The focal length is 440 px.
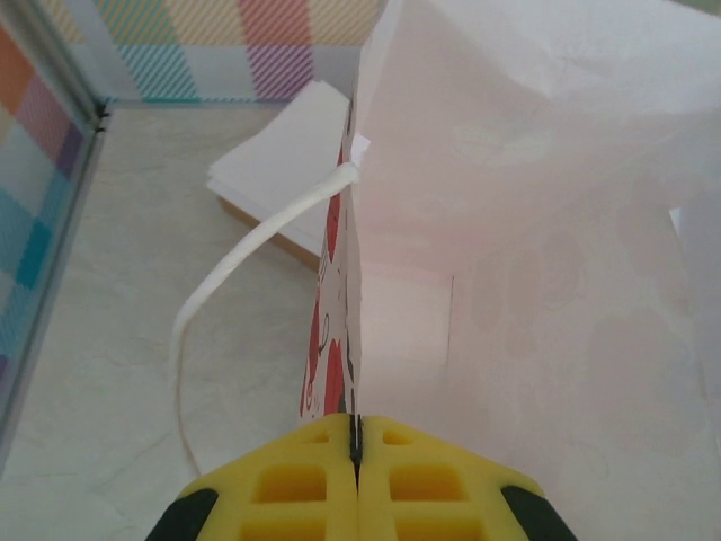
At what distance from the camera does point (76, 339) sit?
48.5cm

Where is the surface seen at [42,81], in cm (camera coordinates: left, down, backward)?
(41.6, -25.4, -58.4)

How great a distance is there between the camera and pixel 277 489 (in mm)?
70

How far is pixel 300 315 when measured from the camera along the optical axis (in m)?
0.504

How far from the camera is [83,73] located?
624mm

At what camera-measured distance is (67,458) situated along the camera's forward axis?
1.416 ft

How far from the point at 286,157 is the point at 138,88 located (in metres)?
0.302

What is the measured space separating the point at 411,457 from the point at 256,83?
67.1 cm

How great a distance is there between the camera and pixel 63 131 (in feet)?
2.073

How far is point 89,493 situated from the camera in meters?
0.419

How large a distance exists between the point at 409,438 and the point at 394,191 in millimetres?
186

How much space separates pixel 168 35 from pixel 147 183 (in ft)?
0.643

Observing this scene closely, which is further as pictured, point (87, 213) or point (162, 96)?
point (162, 96)

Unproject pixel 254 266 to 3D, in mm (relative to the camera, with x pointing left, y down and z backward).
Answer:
(120, -6, -531)

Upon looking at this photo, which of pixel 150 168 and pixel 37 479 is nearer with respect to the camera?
pixel 37 479

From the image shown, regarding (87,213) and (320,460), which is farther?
(87,213)

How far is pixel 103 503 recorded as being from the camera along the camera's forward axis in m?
0.415

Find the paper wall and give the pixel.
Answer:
[358, 372]
